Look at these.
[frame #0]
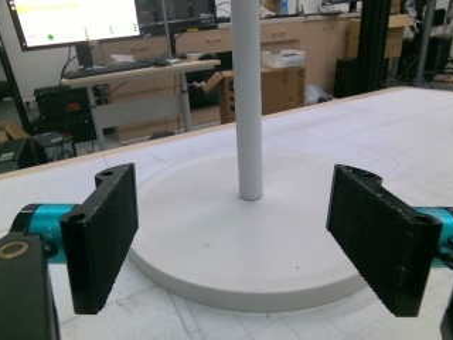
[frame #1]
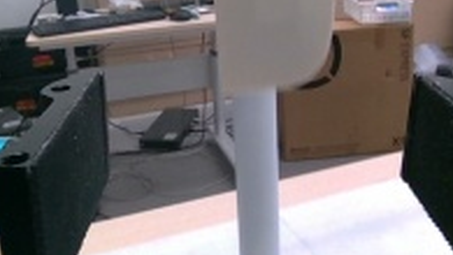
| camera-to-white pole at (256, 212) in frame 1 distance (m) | 0.23 |
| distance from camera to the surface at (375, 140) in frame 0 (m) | 0.38 |
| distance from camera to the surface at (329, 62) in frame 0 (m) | 3.29 |
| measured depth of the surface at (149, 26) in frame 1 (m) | 1.60 |
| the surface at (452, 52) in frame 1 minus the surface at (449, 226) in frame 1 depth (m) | 3.21 |
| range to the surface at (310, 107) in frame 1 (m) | 2.00 |
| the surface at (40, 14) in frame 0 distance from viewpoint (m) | 1.40 |
